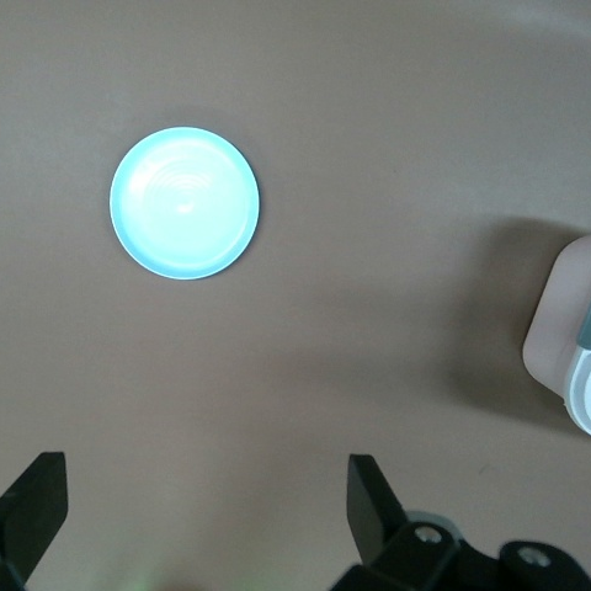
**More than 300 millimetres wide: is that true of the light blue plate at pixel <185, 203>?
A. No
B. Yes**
A. No

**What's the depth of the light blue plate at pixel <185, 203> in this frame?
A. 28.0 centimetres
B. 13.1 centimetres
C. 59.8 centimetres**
C. 59.8 centimetres

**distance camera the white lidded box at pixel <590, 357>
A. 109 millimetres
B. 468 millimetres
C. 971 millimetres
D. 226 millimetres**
B. 468 millimetres

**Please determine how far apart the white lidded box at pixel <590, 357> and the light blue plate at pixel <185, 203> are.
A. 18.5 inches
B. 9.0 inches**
A. 18.5 inches

